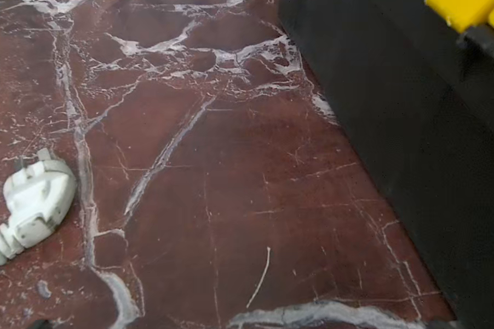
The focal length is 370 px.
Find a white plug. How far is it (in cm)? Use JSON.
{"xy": [42, 184], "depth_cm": 19.6}
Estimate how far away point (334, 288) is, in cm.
20.0
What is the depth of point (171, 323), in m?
0.182
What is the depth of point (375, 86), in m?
0.219
